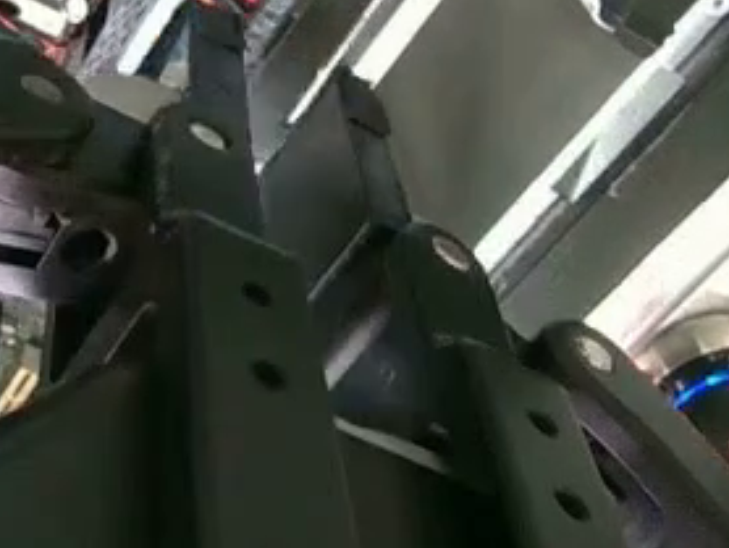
- How much distance separates the camera from the spot at 14,541?
- 0.066 m
- In the actual world, the spot at 287,287 is how far from the spot at 410,93?
- 0.242 m
- For the spot at 287,287 and the spot at 410,93, which is farther from the camera?
- The spot at 410,93
- Depth comparison between the spot at 554,95 and the spot at 153,410: which is farther?
- The spot at 554,95
- depth of the spot at 103,169
- 0.111 m
- Tell me the distance from the viewpoint to the spot at 321,127.
- 0.147 m
